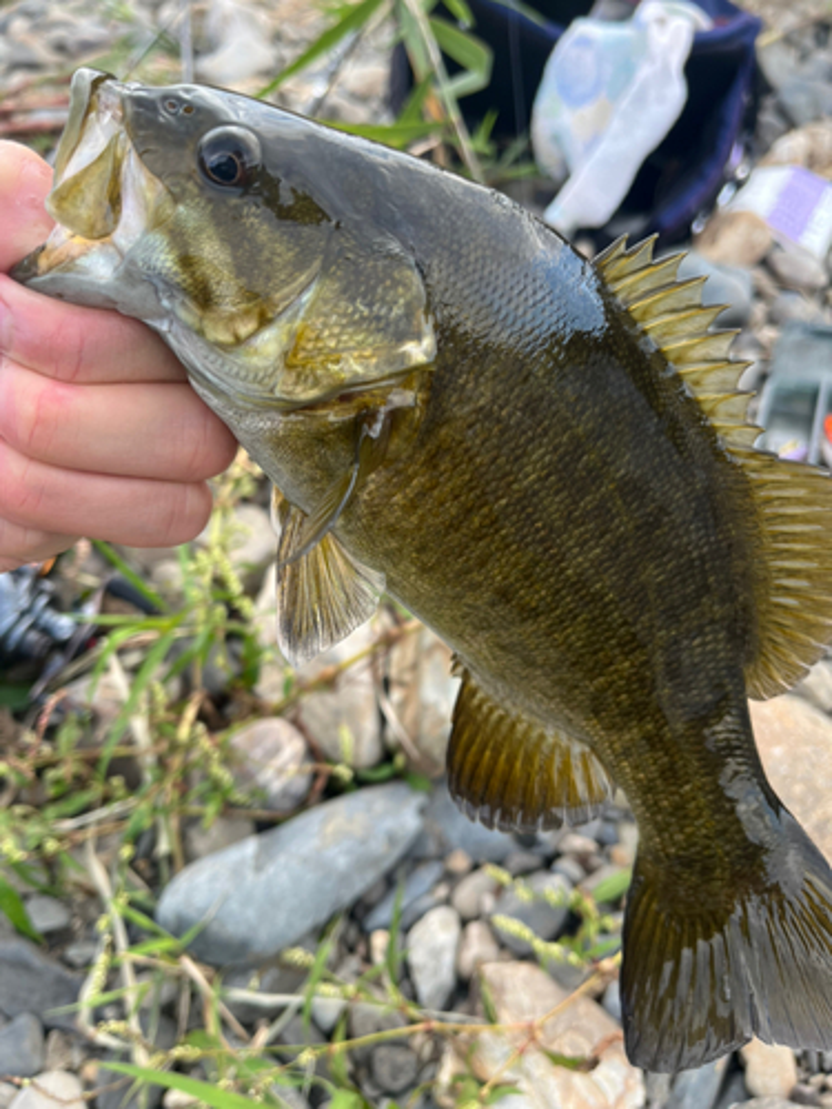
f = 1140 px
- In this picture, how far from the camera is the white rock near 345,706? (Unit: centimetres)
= 48.9
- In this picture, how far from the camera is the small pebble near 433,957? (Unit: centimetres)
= 43.2
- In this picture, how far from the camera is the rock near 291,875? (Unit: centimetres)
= 43.7
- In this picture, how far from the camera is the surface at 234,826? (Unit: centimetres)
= 47.3
